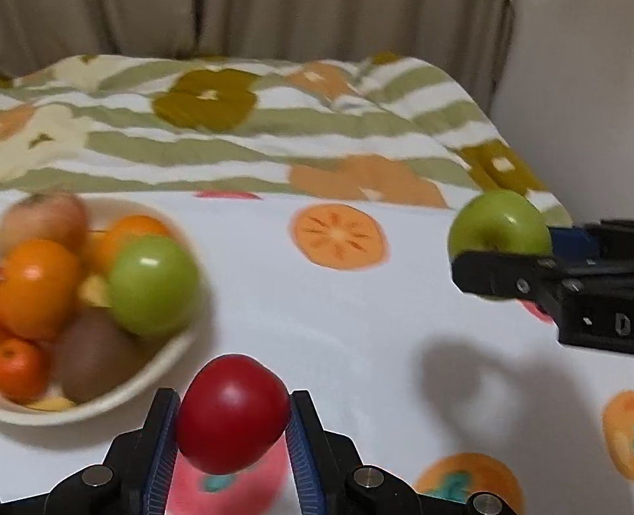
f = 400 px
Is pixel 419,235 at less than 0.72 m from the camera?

yes

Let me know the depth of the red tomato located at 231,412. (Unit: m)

0.100 m

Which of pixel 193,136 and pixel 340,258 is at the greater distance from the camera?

pixel 193,136

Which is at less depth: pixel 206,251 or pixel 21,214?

pixel 21,214

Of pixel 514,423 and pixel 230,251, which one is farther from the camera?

pixel 230,251

